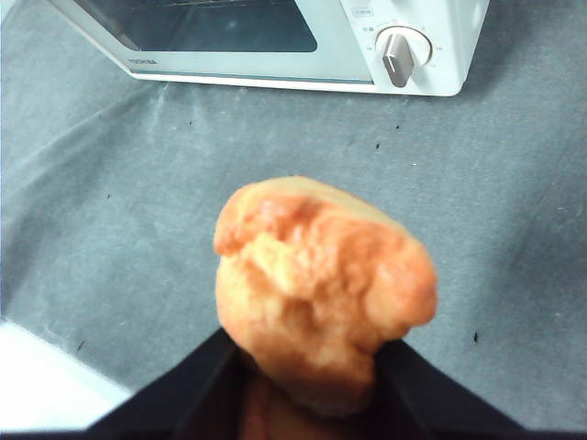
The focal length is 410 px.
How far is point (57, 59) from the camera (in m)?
0.612
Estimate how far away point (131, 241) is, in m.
0.415
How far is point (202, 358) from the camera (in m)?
0.089
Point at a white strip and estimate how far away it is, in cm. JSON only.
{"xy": [45, 394], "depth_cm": 38.8}
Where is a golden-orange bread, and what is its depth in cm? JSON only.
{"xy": [316, 284], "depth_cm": 8.0}
